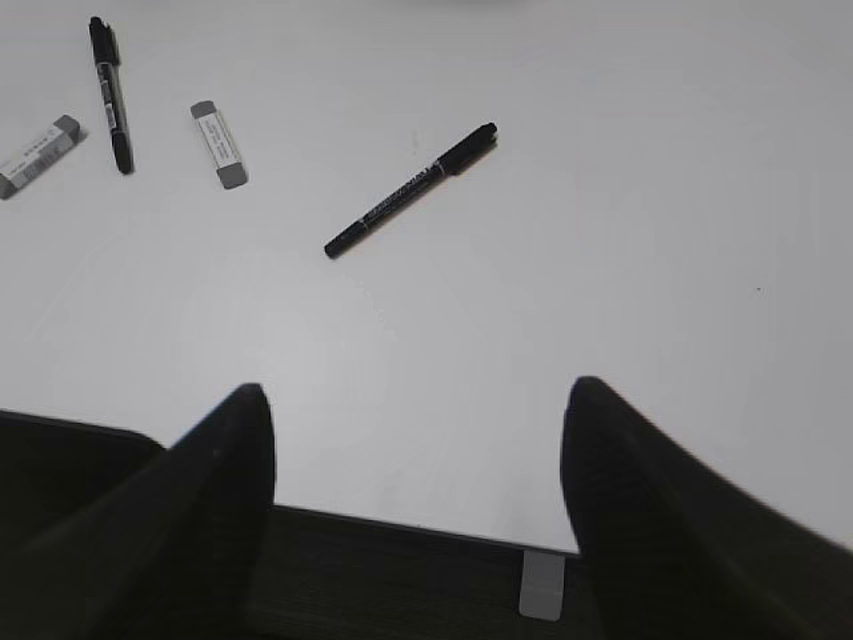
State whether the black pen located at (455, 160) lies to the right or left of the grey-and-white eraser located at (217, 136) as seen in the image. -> right
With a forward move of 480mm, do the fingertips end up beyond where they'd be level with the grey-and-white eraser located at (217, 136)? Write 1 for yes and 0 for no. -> 1
